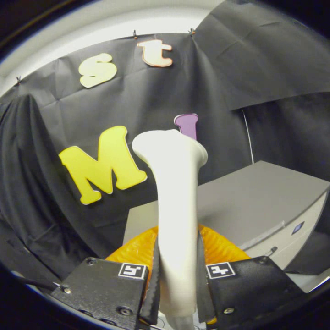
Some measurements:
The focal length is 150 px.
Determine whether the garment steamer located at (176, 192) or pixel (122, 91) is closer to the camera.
the garment steamer located at (176, 192)

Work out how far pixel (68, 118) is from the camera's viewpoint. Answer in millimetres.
around 537 millimetres

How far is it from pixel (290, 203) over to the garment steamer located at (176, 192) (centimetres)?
around 28.9 centimetres

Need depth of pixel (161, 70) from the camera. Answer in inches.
around 24.6 inches

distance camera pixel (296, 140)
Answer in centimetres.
around 41.5 centimetres

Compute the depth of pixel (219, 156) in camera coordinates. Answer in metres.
around 0.817 metres

